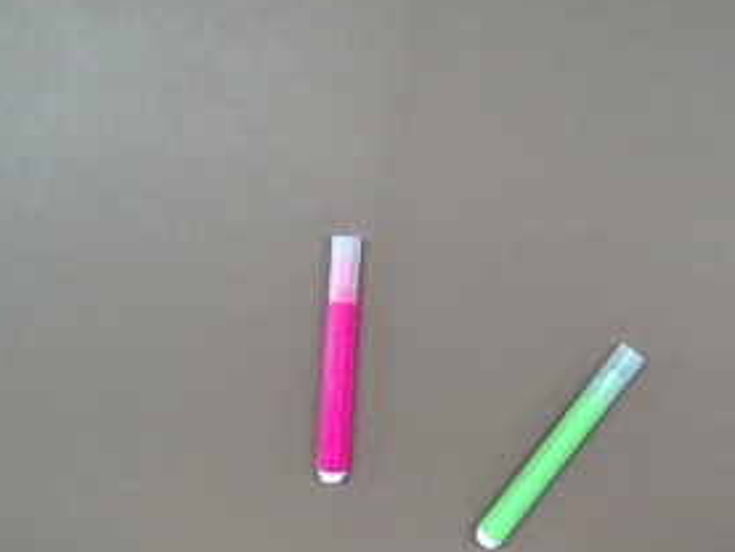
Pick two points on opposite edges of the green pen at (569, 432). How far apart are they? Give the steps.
Real span ≈ 13.3 cm
Endpoints: (482, 545), (633, 350)
Apparent span = √((633 - 482)² + (545 - 350)²) = 247 px
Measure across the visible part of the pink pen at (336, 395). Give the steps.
Real span ≈ 13.1 cm
Endpoints: (332, 482), (345, 238)
Apparent span = √((345 - 332)² + (482 - 238)²) = 244 px
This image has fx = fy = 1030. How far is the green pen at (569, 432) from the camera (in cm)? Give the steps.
Depth = focal length × real span / apparent span = 1030 × 13.3 / 247 = 55.5 cm
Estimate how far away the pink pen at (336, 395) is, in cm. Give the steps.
Depth = focal length × real span / apparent span = 1030 × 13.1 / 244 = 55.3 cm
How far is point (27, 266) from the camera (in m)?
0.560
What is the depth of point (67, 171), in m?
0.553
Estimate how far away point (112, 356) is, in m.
0.564
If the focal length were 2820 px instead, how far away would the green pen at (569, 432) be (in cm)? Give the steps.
Depth = focal length × real span / apparent span = 2820 × 13.3 / 247 = 151.8 cm
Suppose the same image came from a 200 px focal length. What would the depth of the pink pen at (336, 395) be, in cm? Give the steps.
Depth = focal length × real span / apparent span = 200 × 13.1 / 244 = 10.7 cm
